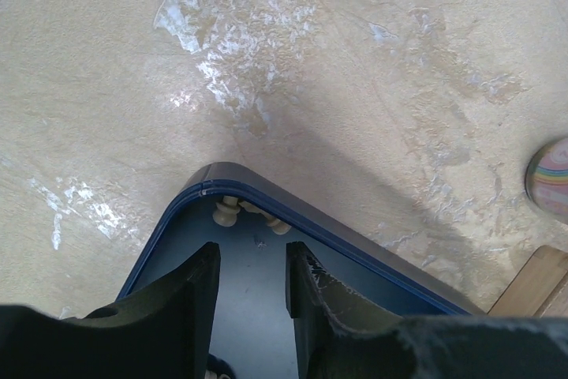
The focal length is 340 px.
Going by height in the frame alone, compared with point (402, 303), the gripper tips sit higher.
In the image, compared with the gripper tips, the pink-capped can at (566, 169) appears higher.
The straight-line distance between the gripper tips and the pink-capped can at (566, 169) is 156 mm.
